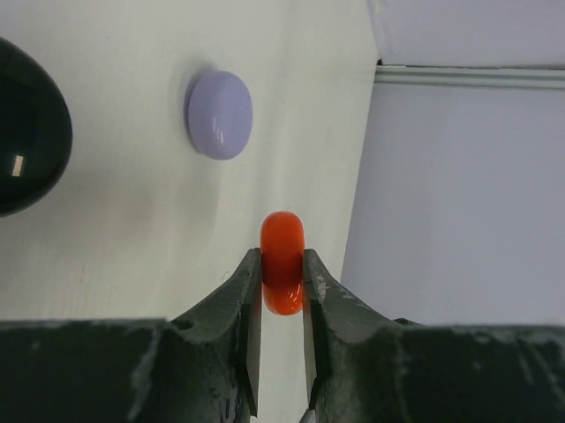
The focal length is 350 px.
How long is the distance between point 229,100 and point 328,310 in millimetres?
137

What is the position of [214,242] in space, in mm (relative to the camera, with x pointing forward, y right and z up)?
(232, -49, -22)

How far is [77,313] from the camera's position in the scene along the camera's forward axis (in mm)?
139

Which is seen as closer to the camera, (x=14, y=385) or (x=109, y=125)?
(x=14, y=385)

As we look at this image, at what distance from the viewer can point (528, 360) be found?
32mm

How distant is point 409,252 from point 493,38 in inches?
16.94

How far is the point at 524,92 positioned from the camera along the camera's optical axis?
2.211 ft

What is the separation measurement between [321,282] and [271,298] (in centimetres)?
4.5

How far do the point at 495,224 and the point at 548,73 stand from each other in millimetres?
299

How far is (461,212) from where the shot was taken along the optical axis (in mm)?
712

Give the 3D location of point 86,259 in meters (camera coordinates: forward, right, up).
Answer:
(0.139, -0.082, -0.020)

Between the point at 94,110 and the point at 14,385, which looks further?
the point at 94,110

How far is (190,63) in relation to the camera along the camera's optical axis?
179 millimetres

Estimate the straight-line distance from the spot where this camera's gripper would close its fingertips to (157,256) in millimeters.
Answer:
73

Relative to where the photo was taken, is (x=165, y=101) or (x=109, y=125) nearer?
(x=109, y=125)

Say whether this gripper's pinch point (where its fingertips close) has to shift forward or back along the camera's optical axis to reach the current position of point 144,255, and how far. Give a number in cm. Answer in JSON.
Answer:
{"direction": "forward", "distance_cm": 2.1}

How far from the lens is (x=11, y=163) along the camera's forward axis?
9.2 cm

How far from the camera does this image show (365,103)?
67.2cm

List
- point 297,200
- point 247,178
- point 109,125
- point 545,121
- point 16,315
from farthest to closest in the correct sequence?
point 545,121
point 297,200
point 247,178
point 109,125
point 16,315

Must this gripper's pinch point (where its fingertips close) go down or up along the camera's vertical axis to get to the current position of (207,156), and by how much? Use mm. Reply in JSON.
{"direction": "up", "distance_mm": 50}

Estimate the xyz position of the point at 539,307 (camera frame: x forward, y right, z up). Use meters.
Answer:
(0.659, 0.487, -0.189)

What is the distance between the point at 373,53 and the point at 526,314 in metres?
0.592

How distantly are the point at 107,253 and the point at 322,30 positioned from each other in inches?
12.76

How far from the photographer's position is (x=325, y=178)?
1.562 ft

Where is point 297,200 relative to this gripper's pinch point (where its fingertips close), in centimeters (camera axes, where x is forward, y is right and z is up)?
(23.3, 1.3, 3.1)

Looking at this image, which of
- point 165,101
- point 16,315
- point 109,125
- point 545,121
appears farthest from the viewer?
point 545,121

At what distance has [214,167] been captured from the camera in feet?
0.711
